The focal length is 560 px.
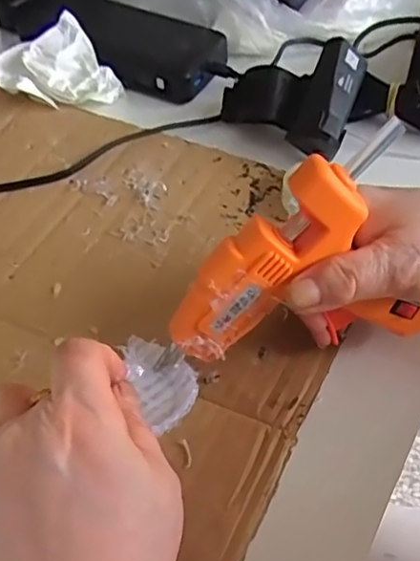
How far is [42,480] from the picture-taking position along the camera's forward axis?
7.42 inches

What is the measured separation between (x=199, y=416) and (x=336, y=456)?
0.477 ft

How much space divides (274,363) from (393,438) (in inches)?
5.02

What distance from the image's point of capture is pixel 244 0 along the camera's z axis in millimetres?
512

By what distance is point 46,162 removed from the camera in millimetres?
440

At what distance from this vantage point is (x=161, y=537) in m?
0.18

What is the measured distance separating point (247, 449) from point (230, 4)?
377mm

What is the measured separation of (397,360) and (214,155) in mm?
197

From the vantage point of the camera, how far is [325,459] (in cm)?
38.5

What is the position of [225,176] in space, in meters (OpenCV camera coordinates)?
(0.014, -0.065, 0.425)

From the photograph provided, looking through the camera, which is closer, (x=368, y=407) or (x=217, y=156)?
(x=368, y=407)

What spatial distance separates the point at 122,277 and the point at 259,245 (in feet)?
0.39

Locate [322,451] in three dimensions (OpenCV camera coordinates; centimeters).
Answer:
(8.2, 12.4, 38.5)

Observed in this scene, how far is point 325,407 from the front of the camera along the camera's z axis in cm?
37.9

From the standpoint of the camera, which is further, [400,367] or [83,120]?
[83,120]

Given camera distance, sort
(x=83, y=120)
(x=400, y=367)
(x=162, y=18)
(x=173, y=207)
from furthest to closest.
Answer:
(x=162, y=18) > (x=83, y=120) > (x=173, y=207) > (x=400, y=367)

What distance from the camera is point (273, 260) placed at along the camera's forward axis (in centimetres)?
26.6

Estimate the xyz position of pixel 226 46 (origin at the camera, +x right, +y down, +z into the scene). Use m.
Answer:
(0.019, -0.178, 0.526)

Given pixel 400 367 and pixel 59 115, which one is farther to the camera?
pixel 59 115

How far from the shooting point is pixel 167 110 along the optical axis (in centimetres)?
49.7

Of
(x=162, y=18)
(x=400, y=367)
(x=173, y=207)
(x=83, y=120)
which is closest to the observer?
(x=400, y=367)

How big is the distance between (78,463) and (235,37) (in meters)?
0.43

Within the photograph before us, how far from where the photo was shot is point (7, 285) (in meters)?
0.36
